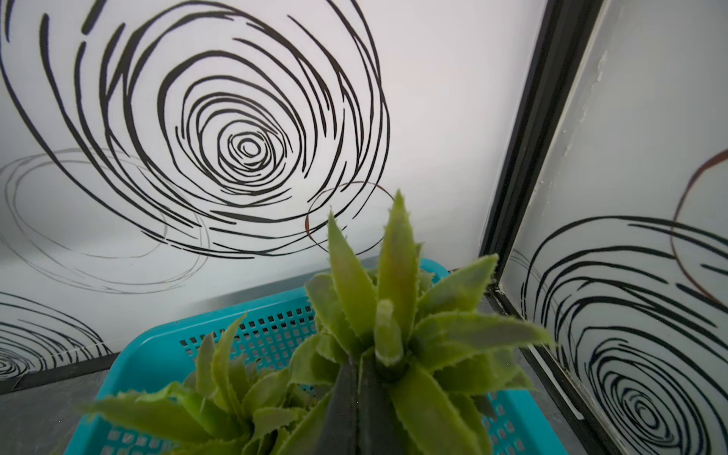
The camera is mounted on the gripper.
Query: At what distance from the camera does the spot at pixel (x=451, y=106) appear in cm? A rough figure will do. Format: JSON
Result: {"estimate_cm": 27}
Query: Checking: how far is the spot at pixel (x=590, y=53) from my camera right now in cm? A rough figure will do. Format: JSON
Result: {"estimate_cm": 23}
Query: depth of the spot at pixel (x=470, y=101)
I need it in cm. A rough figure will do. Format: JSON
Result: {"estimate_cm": 27}
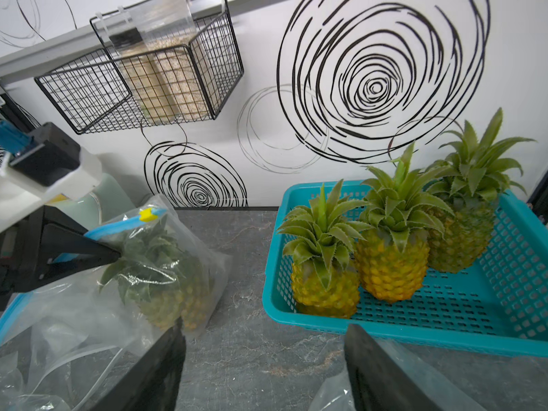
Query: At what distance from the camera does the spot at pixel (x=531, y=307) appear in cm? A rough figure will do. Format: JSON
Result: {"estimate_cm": 30}
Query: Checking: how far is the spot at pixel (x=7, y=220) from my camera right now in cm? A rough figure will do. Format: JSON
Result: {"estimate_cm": 16}
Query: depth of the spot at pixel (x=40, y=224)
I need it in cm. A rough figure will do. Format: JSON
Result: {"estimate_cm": 19}
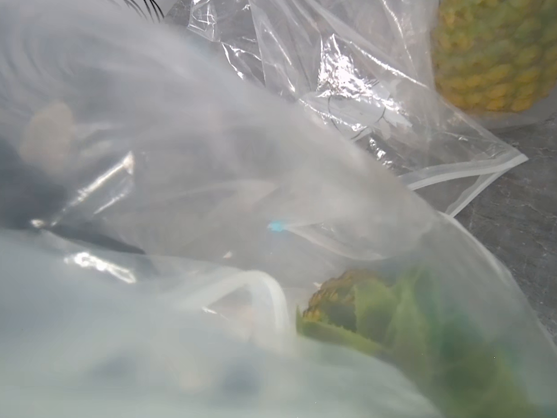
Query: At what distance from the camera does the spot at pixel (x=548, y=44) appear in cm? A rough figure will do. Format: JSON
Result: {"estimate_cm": 17}
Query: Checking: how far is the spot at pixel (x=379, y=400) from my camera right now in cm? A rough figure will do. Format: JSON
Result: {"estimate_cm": 15}
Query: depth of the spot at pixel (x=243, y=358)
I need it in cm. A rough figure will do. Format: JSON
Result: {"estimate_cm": 18}
